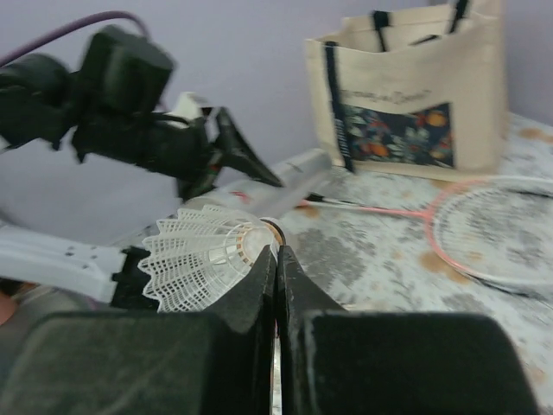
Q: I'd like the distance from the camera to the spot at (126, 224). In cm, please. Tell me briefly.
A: The spot at (126, 224) sits 78.2 cm from the camera.
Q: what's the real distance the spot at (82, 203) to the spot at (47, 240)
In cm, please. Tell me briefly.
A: Straight-line distance, the spot at (82, 203) to the spot at (47, 240): 31.3 cm.
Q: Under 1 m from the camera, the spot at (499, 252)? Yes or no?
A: Yes
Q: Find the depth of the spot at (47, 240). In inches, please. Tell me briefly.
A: The distance from the camera to the spot at (47, 240) is 17.1 in.
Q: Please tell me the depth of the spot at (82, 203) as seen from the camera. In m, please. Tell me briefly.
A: From the lens, the spot at (82, 203) is about 0.719 m away.
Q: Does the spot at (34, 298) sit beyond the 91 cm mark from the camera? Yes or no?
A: No
